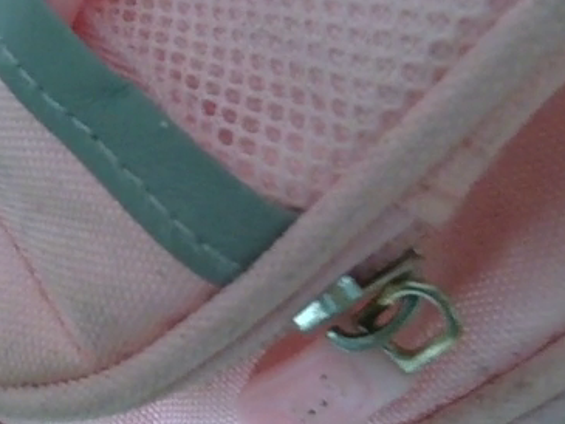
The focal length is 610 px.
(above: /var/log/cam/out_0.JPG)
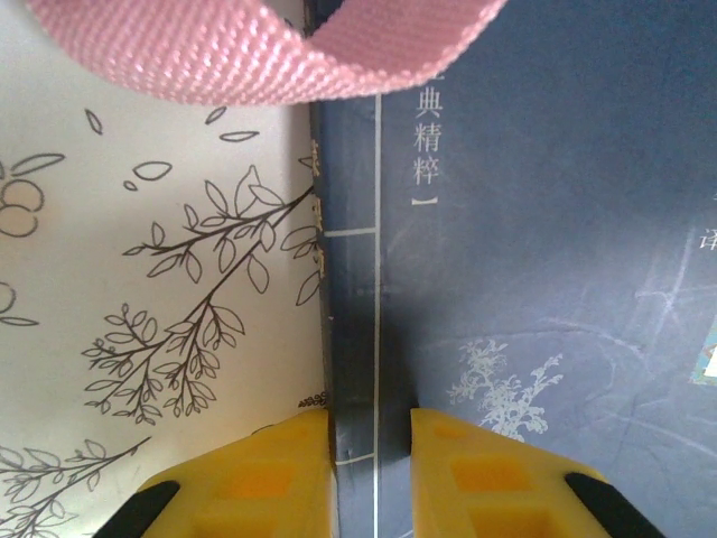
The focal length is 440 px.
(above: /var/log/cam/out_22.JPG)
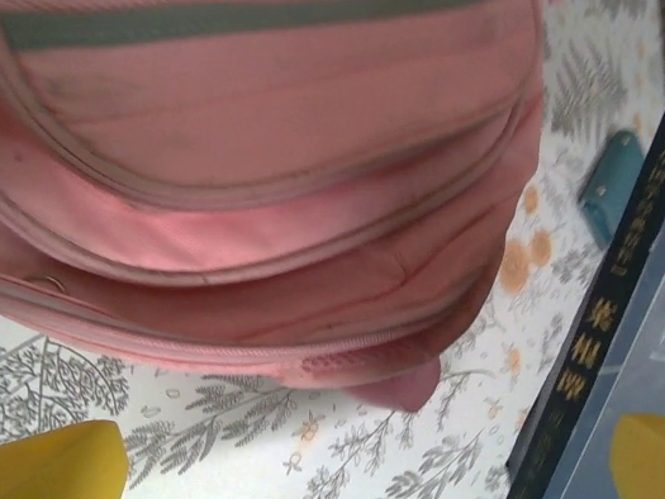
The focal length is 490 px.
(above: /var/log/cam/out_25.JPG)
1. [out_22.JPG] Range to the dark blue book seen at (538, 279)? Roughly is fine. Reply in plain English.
Relative to the camera, the dark blue book seen at (538, 279) sits at a depth of 9 centimetres.
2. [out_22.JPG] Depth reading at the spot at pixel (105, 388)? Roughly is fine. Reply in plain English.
Looking through the camera, the spot at pixel (105, 388) is about 8 centimetres away.
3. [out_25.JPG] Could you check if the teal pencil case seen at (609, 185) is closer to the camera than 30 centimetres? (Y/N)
N
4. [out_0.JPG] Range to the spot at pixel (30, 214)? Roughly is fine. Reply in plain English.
The range from the camera to the spot at pixel (30, 214) is 8 centimetres.
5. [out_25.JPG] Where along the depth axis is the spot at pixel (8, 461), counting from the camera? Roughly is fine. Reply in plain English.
The camera sees the spot at pixel (8, 461) at a depth of 8 centimetres.
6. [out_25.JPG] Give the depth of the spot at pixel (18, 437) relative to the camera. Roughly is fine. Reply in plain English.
The spot at pixel (18, 437) appears at a camera distance of 17 centimetres.
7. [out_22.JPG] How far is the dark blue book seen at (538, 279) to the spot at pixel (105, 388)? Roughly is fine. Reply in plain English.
Going straight from the dark blue book seen at (538, 279) to the spot at pixel (105, 388) covers 8 centimetres.
